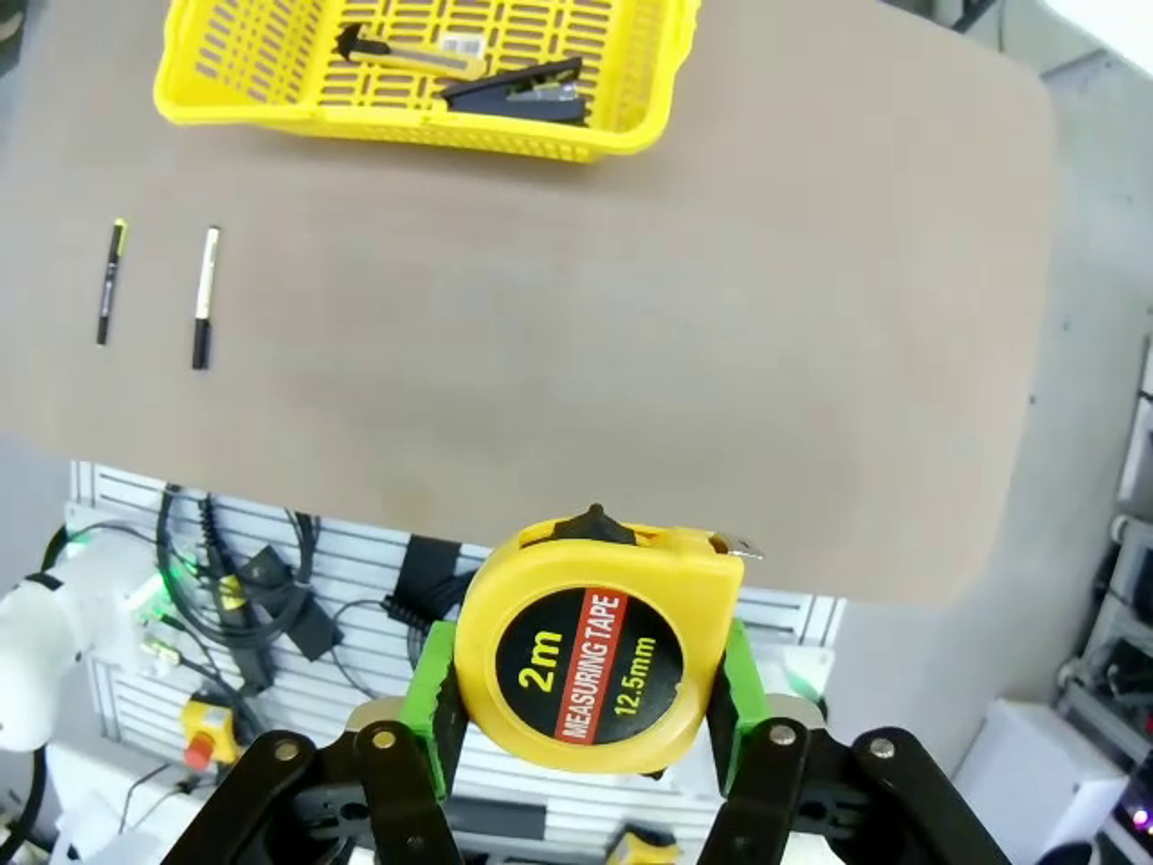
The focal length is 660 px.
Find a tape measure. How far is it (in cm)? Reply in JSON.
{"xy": [591, 649], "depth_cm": 12.1}
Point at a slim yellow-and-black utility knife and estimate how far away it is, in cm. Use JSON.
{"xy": [413, 53], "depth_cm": 49.0}
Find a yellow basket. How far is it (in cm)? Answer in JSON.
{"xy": [417, 118], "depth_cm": 34.3}
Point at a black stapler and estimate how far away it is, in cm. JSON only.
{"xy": [514, 85], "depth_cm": 48.4}
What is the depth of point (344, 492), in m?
0.580
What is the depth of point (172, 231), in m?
0.530
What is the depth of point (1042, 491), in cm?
152.4
